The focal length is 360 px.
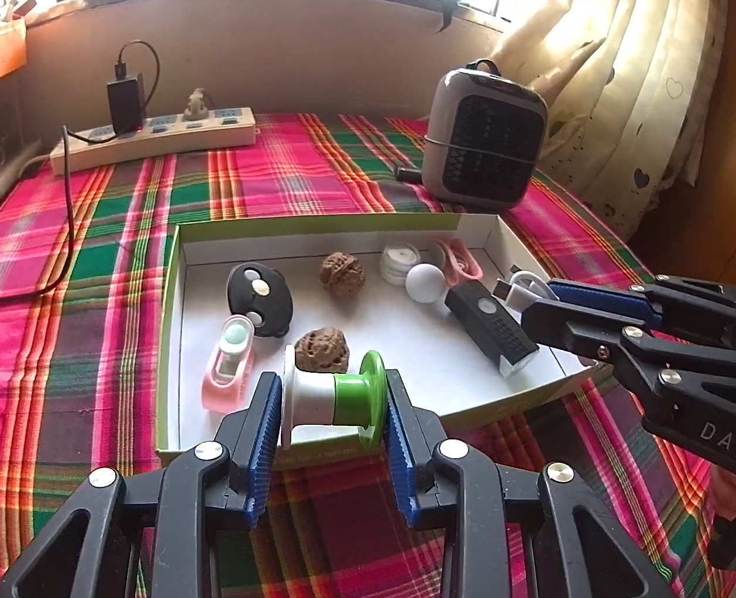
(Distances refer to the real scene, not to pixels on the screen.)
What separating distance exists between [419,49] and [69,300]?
0.584 m

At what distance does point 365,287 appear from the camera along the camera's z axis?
0.237m

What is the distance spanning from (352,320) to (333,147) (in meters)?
0.264

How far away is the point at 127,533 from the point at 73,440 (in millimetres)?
120

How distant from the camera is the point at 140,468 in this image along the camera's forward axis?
0.130 meters

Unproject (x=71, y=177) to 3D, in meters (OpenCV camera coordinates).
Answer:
(-0.326, -0.136, 0.282)

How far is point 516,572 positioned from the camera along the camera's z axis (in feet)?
0.419

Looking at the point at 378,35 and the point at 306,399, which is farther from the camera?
the point at 378,35

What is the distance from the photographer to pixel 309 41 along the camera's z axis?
1.418 ft

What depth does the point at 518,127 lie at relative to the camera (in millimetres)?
285

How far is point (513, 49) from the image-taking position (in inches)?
17.73

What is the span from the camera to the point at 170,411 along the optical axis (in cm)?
13.6

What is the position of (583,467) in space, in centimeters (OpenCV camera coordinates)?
(13.3, 10.1, 17.3)

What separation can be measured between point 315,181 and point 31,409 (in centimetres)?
30.2

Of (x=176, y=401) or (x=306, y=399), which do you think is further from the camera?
(x=176, y=401)

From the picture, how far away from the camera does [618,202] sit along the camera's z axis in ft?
2.487

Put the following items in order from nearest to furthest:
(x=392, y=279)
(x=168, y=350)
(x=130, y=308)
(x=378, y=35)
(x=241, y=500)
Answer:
(x=241, y=500) < (x=168, y=350) < (x=130, y=308) < (x=392, y=279) < (x=378, y=35)

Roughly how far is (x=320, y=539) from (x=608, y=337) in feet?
0.457

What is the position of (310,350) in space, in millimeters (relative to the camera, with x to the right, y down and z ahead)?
(-27, 24, 166)

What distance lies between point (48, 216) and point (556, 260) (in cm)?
48.9

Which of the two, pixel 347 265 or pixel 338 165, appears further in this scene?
pixel 338 165

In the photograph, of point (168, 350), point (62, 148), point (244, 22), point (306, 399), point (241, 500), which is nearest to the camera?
point (241, 500)

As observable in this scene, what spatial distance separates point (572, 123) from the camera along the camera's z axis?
0.540m
